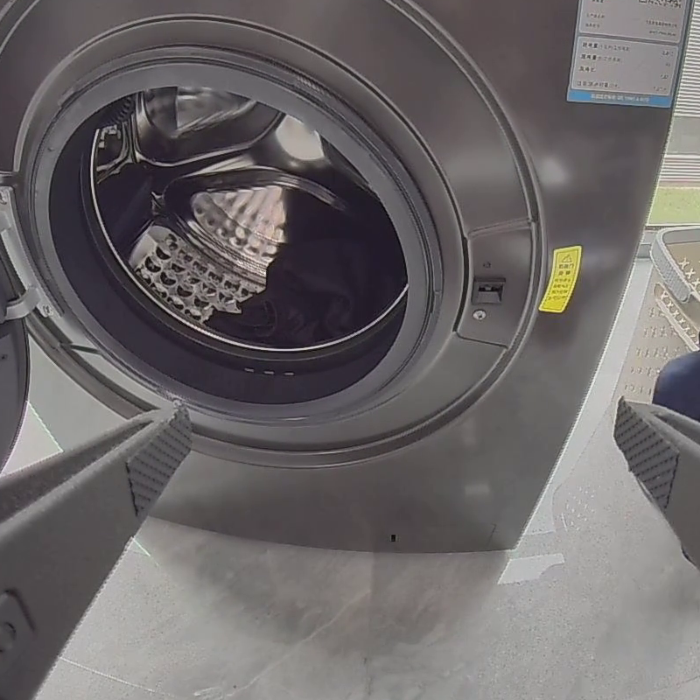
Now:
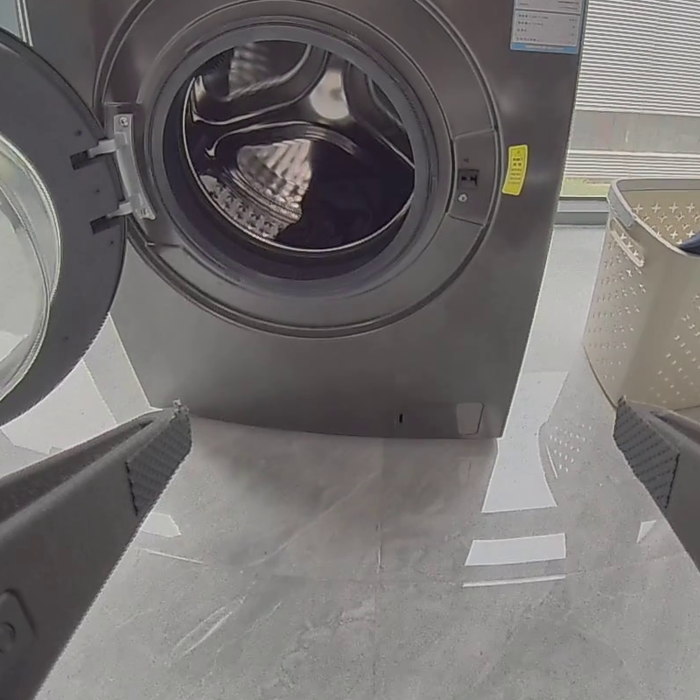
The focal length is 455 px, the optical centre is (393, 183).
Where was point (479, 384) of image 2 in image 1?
[492, 506]
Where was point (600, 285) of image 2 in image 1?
[636, 353]
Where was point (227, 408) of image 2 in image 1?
[185, 513]
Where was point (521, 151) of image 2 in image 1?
[571, 255]
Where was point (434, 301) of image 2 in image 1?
[436, 432]
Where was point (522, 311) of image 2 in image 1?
[553, 438]
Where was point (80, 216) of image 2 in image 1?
out of view
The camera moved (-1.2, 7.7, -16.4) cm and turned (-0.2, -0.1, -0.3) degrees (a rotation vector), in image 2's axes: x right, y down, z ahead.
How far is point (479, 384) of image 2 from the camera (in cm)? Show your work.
In image 1: (492, 506)
Lens distortion: too large to triangulate
Depth by eye ~ 59.8 cm
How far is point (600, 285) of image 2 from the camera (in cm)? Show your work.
In image 1: (636, 353)
Lens distortion: too large to triangulate
Depth by eye ~ 77.8 cm
